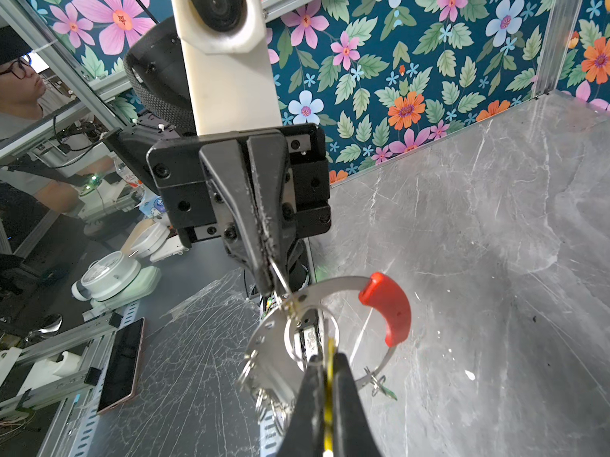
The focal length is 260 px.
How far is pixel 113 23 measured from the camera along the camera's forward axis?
490mm

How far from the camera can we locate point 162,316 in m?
0.633

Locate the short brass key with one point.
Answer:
[328, 376]

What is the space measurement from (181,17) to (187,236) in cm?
11.0

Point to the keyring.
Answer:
(333,282)

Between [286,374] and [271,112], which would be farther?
[271,112]

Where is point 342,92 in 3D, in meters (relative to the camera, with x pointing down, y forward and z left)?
(-0.313, 0.615, -0.096)

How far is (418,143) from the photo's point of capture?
0.725 metres

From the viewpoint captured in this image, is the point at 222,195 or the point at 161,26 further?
the point at 161,26

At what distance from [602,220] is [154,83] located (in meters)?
0.633

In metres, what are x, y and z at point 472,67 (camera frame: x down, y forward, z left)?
(-0.383, 0.605, -0.425)

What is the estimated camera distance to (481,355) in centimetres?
34.8

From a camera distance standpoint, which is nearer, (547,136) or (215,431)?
(215,431)

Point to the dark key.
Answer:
(381, 385)

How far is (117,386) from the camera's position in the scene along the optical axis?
55.0 cm

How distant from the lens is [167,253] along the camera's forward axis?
736 mm

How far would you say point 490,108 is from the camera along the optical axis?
0.679m

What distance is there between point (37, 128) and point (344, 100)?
686 mm

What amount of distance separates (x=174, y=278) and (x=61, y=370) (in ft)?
0.917

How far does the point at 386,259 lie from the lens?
0.498 meters
